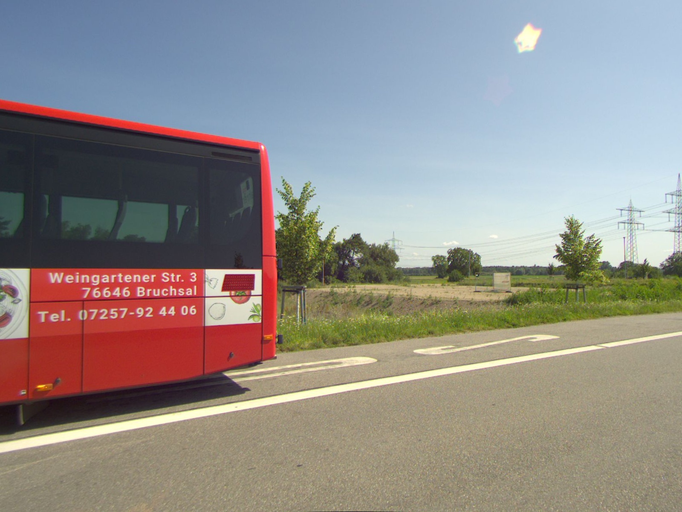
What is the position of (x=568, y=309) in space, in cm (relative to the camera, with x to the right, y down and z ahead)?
(760, 171, 1368)

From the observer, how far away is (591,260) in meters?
17.1

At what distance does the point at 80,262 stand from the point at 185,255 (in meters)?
0.95

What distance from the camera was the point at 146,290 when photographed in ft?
14.4

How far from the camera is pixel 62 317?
404 centimetres

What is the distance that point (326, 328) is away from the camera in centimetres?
920

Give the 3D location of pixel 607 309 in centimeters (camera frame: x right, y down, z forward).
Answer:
(939, 183, 1439)

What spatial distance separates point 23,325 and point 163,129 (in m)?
2.26

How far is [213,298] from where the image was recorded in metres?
4.73

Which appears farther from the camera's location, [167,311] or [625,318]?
[625,318]

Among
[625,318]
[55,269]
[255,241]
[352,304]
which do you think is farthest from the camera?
[352,304]

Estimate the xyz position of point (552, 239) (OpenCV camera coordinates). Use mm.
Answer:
(8980, -684, 17486)

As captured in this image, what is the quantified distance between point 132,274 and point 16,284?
3.02 feet

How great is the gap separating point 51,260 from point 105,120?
144 cm

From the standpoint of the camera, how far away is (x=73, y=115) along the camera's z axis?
13.9 ft

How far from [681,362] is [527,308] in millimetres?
6517

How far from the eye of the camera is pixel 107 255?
13.9 feet

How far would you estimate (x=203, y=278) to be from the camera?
4.67 metres

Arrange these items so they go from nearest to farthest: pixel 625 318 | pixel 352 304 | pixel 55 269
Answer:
pixel 55 269 < pixel 625 318 < pixel 352 304

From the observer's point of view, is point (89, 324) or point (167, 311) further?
point (167, 311)

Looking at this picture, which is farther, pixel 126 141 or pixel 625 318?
pixel 625 318

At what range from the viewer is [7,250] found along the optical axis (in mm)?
3823

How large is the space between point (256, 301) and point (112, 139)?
7.17 feet
